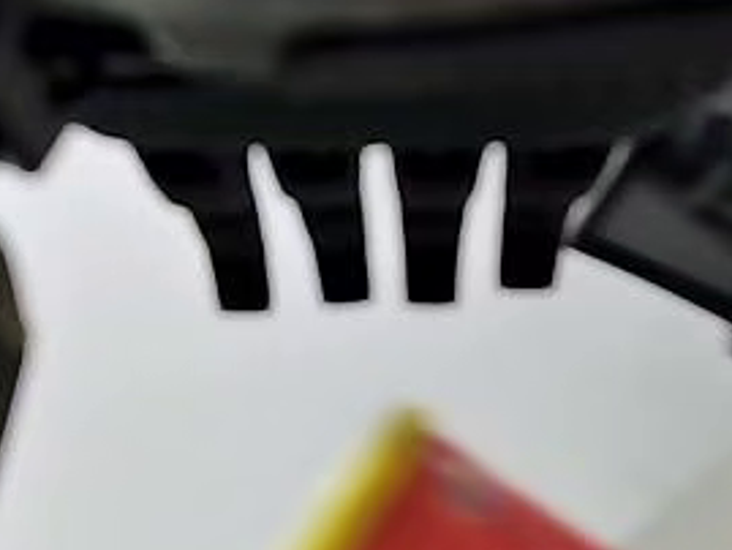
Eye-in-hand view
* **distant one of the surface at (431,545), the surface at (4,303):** surface at (431,545)
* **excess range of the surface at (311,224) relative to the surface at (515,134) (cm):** 5.1
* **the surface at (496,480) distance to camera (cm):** 14.5
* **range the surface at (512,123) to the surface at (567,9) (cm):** 1.9
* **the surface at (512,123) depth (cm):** 7.5
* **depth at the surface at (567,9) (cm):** 5.7
